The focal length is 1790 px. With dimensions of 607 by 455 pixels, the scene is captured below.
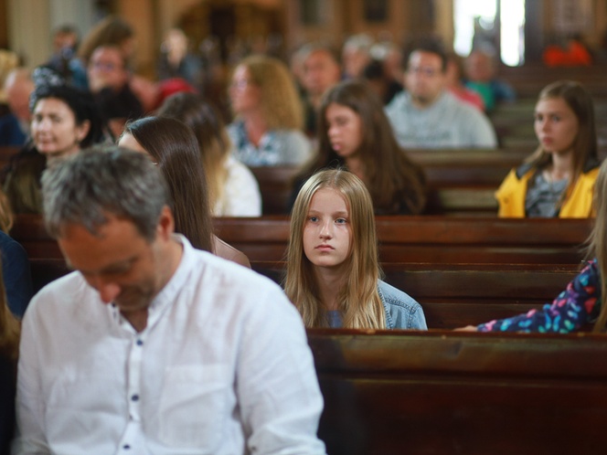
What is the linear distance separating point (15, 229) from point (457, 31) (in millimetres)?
32175

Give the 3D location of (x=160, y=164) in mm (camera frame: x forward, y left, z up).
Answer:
(5010, 400, 175)

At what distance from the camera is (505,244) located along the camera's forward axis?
6.50 m

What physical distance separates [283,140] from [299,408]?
778cm

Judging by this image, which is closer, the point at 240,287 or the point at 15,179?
the point at 240,287

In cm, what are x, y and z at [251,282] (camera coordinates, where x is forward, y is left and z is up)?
(353, 10, -11)

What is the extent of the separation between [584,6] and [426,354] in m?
31.6

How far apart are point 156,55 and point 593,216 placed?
24977 millimetres

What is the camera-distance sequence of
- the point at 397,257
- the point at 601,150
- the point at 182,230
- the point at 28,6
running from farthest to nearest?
the point at 28,6 → the point at 601,150 → the point at 397,257 → the point at 182,230

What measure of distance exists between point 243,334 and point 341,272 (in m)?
1.77

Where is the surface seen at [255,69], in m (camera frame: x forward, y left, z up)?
(11.10, 0.30, 0.98)

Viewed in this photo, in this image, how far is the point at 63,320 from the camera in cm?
369

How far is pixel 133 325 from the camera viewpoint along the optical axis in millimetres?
3655

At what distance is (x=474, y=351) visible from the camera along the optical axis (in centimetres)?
383

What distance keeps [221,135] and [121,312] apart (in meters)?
4.83

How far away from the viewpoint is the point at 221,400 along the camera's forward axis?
349 centimetres

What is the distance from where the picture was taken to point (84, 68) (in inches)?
558

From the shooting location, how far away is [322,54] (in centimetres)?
1443

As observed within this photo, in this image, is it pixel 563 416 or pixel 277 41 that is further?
pixel 277 41

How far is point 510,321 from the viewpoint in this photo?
15.0 feet

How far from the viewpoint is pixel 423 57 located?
1172 centimetres

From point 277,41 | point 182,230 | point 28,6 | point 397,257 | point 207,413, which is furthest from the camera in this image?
point 277,41

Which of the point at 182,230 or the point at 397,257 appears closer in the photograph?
the point at 182,230
